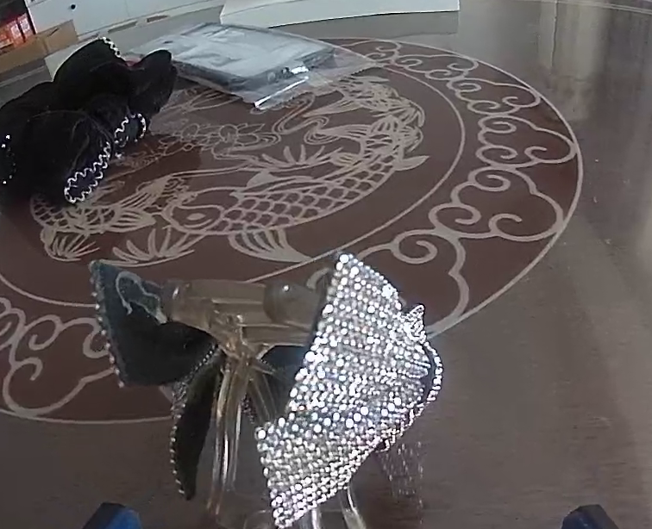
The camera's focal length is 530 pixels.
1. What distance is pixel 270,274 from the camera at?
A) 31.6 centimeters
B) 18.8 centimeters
B
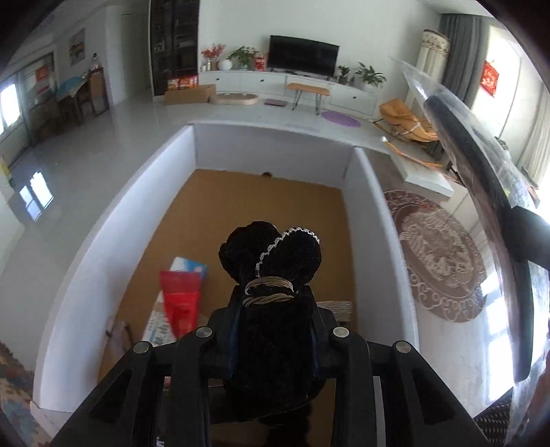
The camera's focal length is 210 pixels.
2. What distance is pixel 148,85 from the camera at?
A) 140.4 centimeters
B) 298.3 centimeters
B
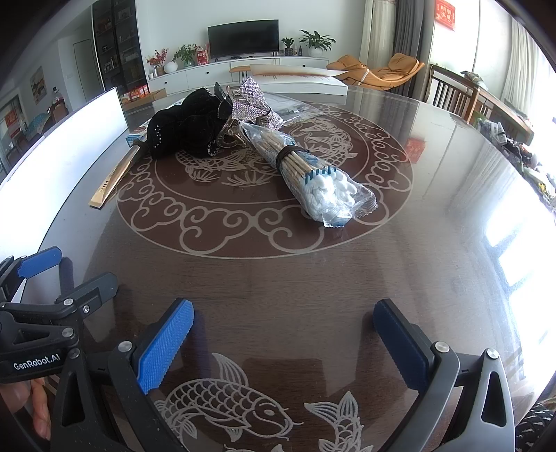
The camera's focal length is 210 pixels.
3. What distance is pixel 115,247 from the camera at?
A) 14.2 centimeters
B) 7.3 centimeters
A
